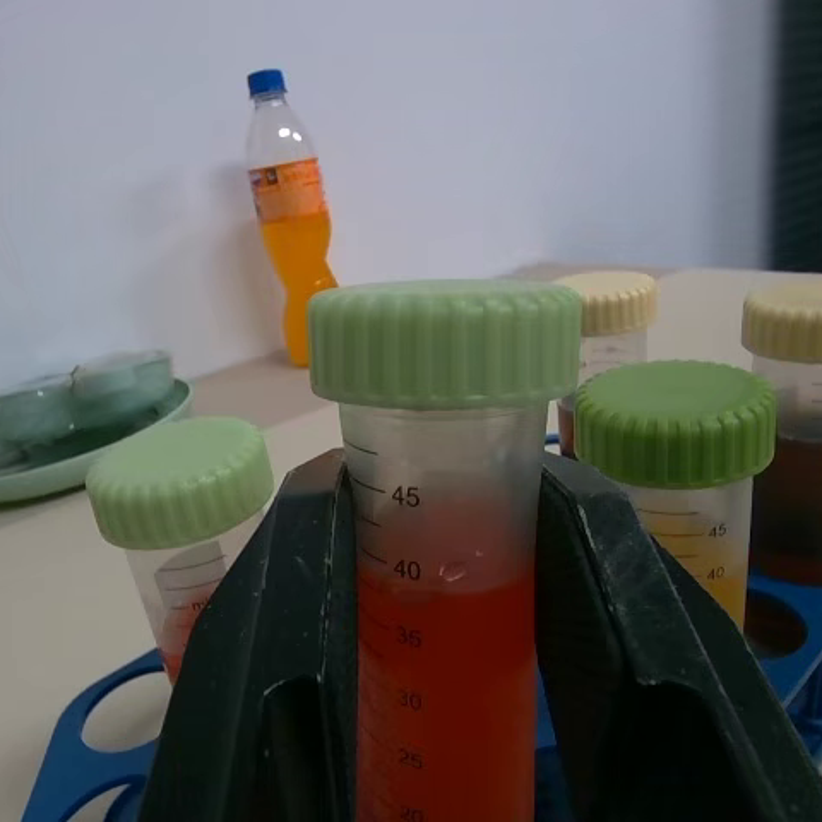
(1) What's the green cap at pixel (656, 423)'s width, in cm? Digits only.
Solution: 3.6
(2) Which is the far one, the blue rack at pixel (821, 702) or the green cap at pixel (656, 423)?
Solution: blue rack
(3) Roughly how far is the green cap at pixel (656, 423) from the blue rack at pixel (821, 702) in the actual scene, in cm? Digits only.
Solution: 12.0
